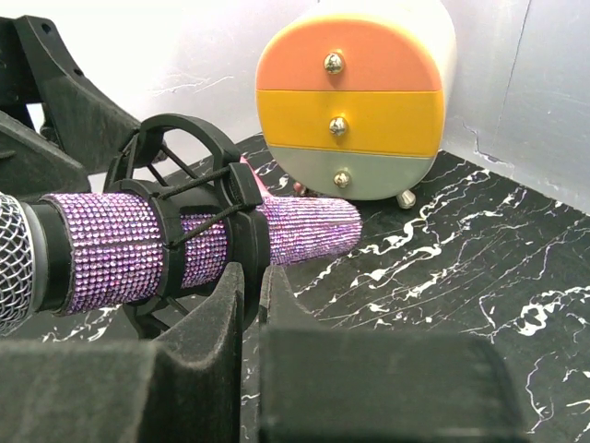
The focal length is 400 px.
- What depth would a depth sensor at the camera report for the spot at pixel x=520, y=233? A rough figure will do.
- approx. 489 mm
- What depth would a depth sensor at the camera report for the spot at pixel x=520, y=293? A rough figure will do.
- approx. 425 mm
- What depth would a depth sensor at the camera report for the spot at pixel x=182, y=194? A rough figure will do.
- approx. 149 mm
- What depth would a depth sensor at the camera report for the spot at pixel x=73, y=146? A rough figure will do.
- approx. 244 mm
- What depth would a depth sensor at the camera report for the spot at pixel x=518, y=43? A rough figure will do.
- approx. 505 mm
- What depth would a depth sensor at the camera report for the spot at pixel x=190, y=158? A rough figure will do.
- approx. 744 mm
